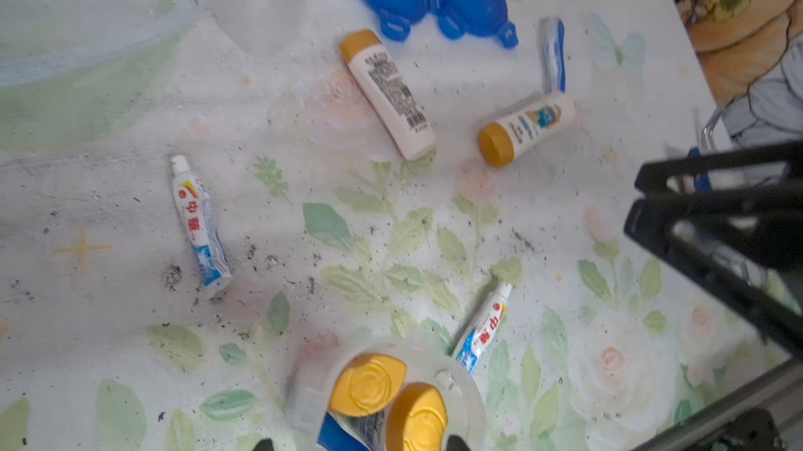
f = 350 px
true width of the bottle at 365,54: 3.5 cm.
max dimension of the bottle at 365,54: 12.5 cm.
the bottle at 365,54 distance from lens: 32.0 cm.
